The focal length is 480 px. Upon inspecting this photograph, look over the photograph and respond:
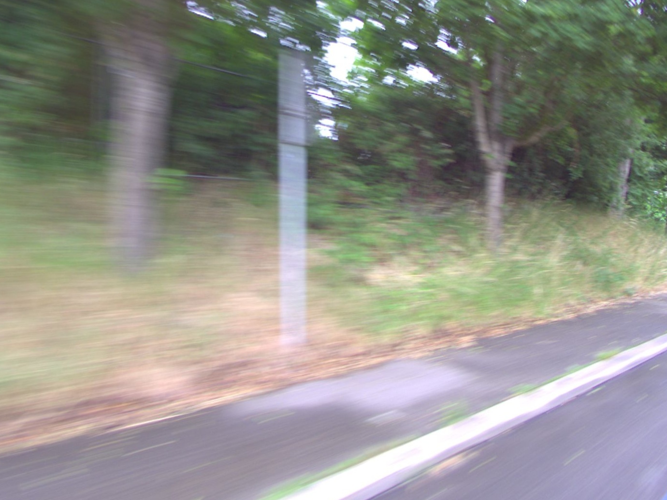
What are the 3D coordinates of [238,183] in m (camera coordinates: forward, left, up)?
(8.33, 1.68, 1.12)

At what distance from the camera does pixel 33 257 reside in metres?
4.37

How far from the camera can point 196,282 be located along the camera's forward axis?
5071mm

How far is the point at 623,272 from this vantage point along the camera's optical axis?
41.6 ft

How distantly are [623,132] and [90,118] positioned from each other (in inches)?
571

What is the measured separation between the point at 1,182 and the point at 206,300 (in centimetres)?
266

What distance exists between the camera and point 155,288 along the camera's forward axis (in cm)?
463

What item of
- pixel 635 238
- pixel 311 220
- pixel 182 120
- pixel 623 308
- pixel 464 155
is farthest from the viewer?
pixel 635 238

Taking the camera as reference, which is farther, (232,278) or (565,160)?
(565,160)

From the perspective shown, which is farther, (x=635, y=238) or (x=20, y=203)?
(x=635, y=238)

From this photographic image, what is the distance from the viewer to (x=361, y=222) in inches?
342

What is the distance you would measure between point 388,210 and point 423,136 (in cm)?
266

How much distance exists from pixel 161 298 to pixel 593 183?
16478 mm

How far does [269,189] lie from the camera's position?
7982 millimetres

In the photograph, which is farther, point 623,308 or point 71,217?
point 623,308

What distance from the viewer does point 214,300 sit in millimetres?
5283

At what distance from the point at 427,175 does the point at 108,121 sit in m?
7.38

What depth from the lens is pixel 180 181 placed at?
22.7ft

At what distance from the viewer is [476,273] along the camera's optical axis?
9248mm

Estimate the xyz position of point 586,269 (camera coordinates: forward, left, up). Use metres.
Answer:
(10.64, -5.47, -0.40)

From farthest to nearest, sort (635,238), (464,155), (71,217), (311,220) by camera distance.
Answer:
(635,238), (464,155), (311,220), (71,217)

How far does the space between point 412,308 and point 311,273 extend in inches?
63.7

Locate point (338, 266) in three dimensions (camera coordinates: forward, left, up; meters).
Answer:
(6.71, -0.06, -0.23)
